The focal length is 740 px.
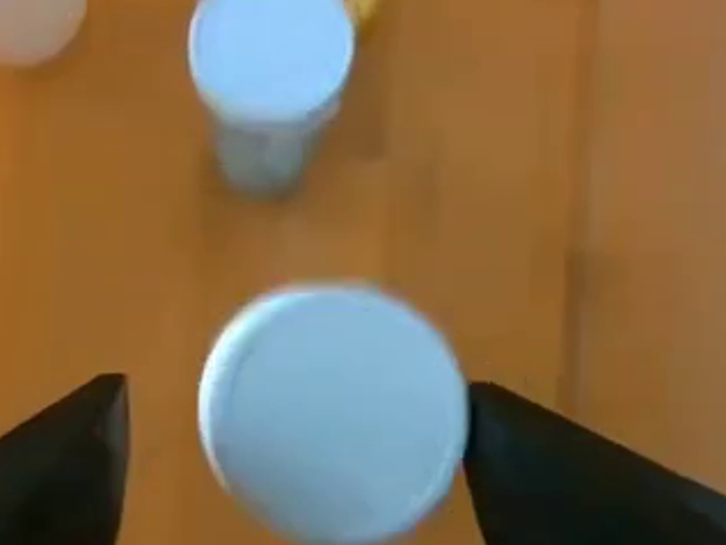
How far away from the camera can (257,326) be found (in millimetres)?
103

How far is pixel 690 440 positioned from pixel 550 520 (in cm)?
11.4

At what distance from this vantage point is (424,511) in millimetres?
103

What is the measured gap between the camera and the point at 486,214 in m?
0.187

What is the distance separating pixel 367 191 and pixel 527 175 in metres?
0.039

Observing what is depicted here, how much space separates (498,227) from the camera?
7.35 inches

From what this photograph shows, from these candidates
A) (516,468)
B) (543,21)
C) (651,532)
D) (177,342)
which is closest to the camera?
(651,532)

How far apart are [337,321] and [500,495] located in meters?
0.031

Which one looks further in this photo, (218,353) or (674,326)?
(674,326)

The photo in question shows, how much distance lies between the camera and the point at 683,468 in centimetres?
18.6

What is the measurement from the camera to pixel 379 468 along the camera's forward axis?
0.336 ft

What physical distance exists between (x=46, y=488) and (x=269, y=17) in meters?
0.082

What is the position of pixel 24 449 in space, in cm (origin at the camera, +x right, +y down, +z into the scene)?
(-3.5, 1.9, 7.2)

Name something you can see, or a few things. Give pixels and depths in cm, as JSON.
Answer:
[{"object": "pill bottle", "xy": [330, 413], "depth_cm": 10.2}]

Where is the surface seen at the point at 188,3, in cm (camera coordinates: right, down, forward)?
(-4.4, -6.8, 18.3)

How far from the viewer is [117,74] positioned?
0.177m

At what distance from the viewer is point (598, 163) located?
193mm

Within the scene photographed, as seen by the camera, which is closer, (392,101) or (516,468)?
(516,468)
